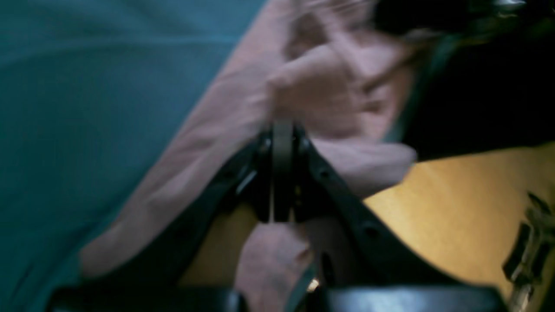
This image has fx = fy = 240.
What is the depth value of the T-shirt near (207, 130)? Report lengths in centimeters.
18.6 centimeters from the camera.

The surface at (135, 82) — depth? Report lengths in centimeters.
Estimated at 18.4 centimeters.

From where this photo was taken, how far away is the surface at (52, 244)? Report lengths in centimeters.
The surface at (52, 244) sits about 15.8 centimeters away.

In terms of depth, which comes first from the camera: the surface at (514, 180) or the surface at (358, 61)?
The surface at (358, 61) is closest.

